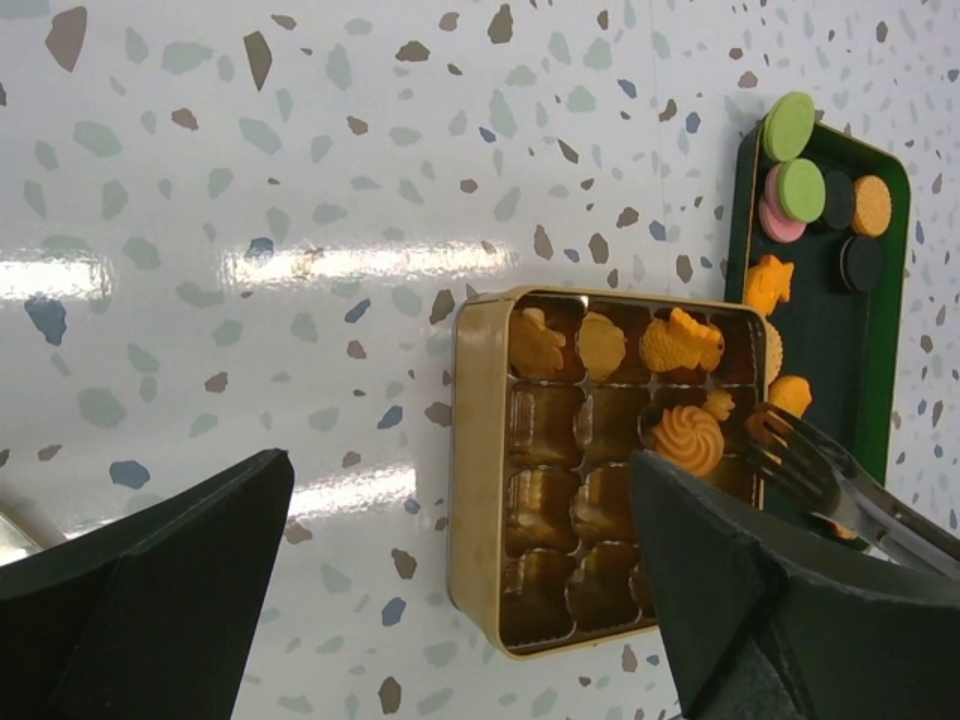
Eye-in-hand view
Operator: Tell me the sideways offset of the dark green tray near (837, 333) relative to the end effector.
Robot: 288 millimeters right
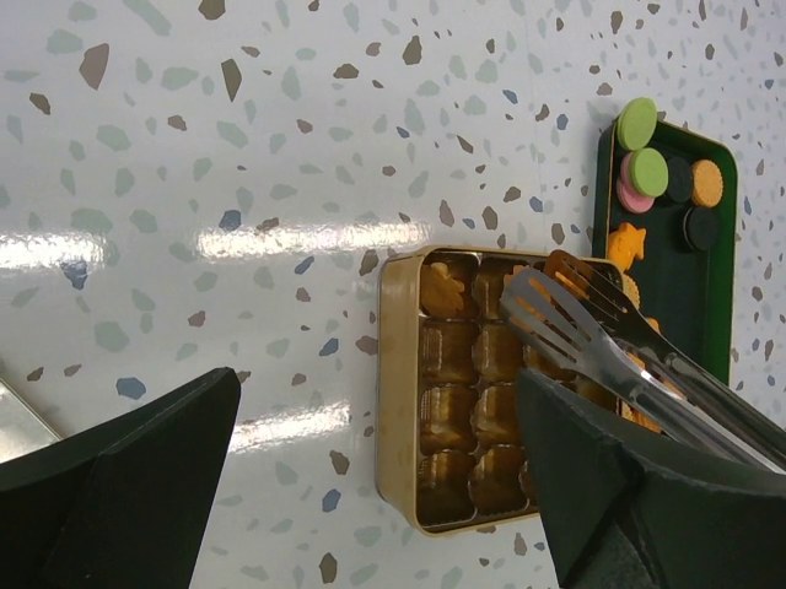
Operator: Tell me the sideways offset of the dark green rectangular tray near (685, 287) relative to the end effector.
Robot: 298 millimeters right
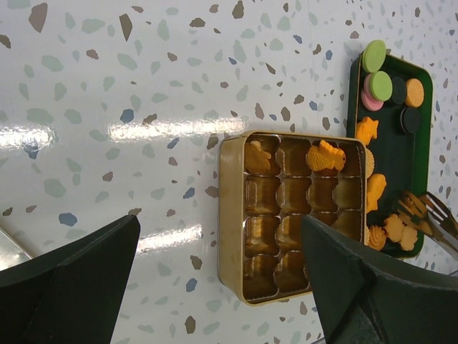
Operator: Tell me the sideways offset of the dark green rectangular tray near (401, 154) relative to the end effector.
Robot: 297 millimeters right
